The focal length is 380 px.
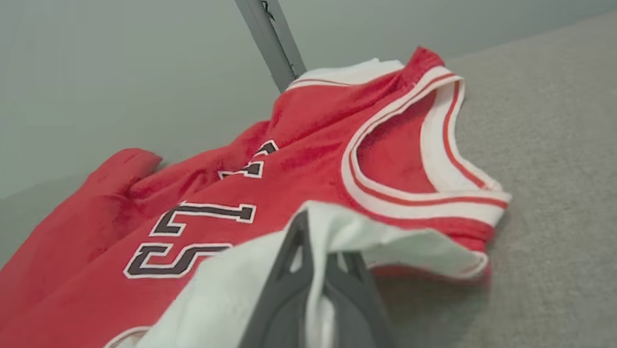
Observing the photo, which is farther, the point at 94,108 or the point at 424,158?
the point at 94,108

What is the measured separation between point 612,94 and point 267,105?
602 millimetres

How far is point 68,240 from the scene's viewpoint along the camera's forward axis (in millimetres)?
280

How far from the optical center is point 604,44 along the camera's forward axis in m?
0.277

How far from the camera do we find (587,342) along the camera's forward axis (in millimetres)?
129

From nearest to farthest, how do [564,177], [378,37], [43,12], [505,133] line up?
[564,177] → [505,133] → [378,37] → [43,12]

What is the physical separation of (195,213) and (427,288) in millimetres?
157

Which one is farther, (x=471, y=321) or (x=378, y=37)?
(x=378, y=37)

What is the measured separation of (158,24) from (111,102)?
0.224 m

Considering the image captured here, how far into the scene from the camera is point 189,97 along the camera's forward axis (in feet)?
2.558

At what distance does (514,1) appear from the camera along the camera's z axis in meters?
0.576

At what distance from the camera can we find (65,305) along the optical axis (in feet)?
0.777

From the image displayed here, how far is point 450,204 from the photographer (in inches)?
7.31

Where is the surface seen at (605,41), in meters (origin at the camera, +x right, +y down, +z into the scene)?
(0.223, -0.100, 0.279)

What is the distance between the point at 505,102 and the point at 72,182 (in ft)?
1.629

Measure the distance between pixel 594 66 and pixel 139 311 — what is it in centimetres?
33.8

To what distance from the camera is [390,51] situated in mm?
657

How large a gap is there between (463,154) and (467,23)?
1.527ft

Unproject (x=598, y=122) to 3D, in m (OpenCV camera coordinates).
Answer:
(0.167, -0.030, 0.212)

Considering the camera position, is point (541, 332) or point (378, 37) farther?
point (378, 37)

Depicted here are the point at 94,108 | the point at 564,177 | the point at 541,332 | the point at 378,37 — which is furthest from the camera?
the point at 94,108

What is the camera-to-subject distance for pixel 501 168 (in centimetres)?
21.0

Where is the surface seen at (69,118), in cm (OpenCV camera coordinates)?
(-52.5, -12.2, 86.4)
